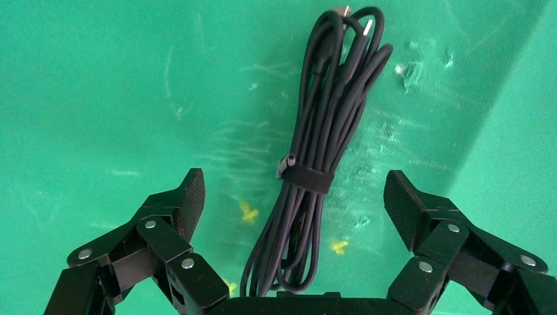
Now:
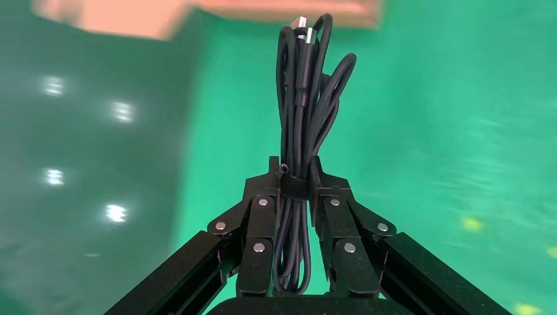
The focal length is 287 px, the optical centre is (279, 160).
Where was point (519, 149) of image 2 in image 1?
[363, 134]
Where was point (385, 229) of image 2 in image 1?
on the gripper
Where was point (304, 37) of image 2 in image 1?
moved
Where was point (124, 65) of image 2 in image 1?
out of view
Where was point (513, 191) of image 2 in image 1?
[353, 188]
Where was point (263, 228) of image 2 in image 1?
on the gripper
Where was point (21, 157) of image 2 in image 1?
out of view
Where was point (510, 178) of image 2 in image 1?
[351, 171]
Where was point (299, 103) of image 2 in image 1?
moved
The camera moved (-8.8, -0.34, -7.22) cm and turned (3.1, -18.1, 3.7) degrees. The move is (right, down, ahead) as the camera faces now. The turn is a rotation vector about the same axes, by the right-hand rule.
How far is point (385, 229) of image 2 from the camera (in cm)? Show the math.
Same point in image 1: it moves with the camera, so can't triangulate
Depth ≈ 10.7 cm
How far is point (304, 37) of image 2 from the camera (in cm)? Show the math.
Same point in image 1: it moved, so can't triangulate
Depth ≈ 14.7 cm
